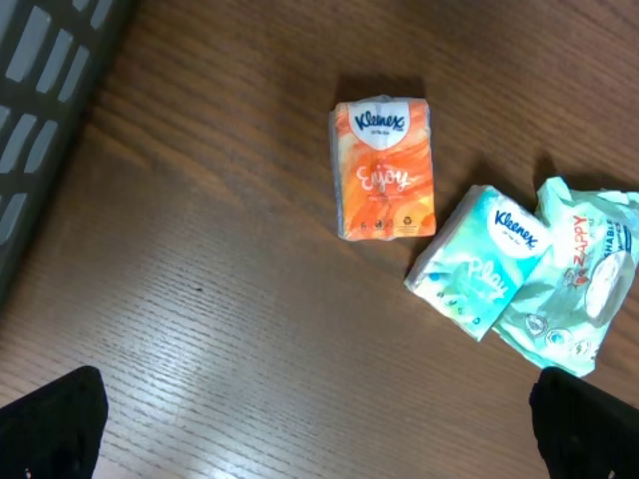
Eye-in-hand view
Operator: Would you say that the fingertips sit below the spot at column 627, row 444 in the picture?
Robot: no
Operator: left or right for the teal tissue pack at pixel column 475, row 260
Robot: right
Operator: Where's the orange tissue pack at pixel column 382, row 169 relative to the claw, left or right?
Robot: right
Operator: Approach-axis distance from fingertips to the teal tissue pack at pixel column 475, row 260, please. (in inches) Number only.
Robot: 5.5
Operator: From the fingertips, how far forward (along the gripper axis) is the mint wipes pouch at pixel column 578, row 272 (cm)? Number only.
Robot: 14.0
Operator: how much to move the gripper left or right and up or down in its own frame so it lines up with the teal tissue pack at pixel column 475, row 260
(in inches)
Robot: 3.5 right; 1.7 down
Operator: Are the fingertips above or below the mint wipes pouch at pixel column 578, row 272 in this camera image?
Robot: below
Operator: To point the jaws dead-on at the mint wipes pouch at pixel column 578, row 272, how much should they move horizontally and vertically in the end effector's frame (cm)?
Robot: 15.0 right; 5.1 down
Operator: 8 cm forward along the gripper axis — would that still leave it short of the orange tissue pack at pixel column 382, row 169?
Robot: yes
